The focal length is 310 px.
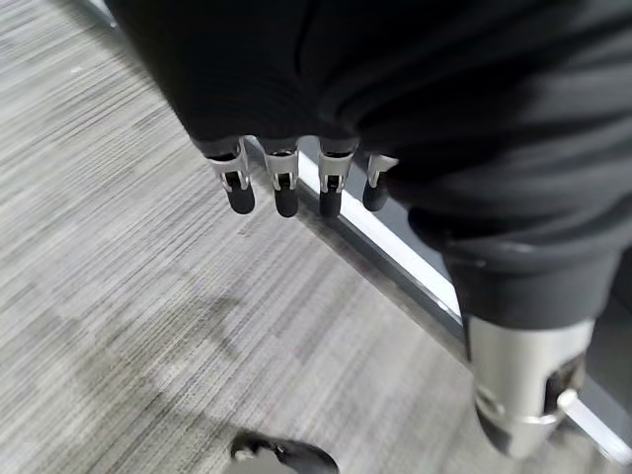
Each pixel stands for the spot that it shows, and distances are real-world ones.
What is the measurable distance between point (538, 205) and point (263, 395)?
59.4cm

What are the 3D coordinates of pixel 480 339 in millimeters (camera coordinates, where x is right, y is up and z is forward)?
(33, -17, 64)

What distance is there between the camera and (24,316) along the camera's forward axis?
19.74 inches

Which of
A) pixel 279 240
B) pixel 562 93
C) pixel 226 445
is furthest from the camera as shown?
pixel 279 240

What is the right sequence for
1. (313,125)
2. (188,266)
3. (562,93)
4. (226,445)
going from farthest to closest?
1. (188,266)
2. (226,445)
3. (313,125)
4. (562,93)

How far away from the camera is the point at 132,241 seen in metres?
0.575

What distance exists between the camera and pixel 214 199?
637 millimetres

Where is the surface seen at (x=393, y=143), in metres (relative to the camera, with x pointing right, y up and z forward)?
(0.014, 0.022, 0.060)

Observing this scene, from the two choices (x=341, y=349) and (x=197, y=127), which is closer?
(x=197, y=127)

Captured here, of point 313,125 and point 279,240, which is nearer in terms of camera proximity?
point 313,125

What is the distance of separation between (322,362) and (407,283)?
23.0cm

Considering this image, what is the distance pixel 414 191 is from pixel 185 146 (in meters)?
0.703

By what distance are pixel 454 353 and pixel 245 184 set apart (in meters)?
0.689

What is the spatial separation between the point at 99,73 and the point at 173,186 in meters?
0.300

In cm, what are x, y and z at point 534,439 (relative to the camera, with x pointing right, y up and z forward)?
(5.9, -5.1, 8.5)

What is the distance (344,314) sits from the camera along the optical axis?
64.6cm

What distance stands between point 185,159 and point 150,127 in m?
0.098

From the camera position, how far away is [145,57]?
0.065m

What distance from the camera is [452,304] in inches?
21.74

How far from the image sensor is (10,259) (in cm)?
51.8

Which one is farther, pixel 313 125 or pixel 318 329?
pixel 318 329

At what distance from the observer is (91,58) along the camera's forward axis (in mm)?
653

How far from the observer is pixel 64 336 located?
0.509m
